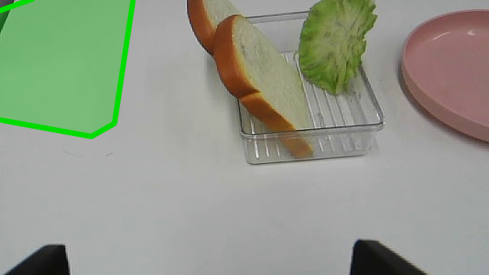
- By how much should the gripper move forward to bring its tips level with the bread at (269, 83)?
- 12.6 in
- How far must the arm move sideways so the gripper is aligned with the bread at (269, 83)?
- right: 2.5 in
